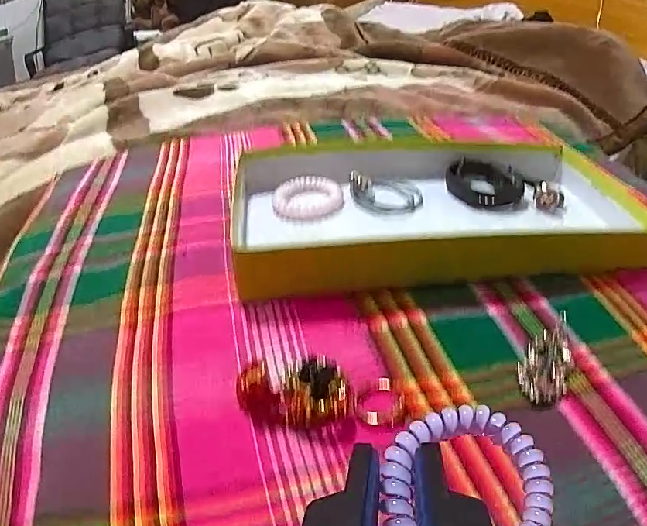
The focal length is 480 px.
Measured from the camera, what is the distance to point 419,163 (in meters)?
0.380

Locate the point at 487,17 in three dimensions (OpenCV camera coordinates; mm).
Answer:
(540, -900, 1470)

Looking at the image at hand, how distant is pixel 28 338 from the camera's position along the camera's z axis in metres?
0.235

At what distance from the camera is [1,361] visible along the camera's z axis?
0.722ft

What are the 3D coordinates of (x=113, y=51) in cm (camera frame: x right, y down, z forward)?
(-103.1, -103.3, 197.4)

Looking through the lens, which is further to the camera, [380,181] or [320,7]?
[320,7]

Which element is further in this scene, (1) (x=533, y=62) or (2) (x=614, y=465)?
(1) (x=533, y=62)

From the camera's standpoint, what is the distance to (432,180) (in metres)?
0.377

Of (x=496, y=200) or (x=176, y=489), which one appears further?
(x=496, y=200)

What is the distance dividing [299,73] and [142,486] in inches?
38.57

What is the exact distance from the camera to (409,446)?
0.420 feet

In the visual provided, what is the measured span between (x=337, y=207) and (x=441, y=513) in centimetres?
26.9

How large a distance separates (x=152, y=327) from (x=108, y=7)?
248.4 centimetres

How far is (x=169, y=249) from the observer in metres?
0.303

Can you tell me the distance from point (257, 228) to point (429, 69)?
0.871m

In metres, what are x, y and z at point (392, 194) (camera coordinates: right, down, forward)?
(0.051, -0.052, 0.354)

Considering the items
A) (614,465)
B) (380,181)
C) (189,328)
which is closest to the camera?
(614,465)

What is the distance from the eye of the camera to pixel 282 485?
16.3cm

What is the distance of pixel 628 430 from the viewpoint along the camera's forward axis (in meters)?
0.172

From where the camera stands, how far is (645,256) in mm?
272

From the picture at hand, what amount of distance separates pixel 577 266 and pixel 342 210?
16.4 cm

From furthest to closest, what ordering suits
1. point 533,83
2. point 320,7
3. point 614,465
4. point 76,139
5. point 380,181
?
1. point 320,7
2. point 533,83
3. point 76,139
4. point 380,181
5. point 614,465

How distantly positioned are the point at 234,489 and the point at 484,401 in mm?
112
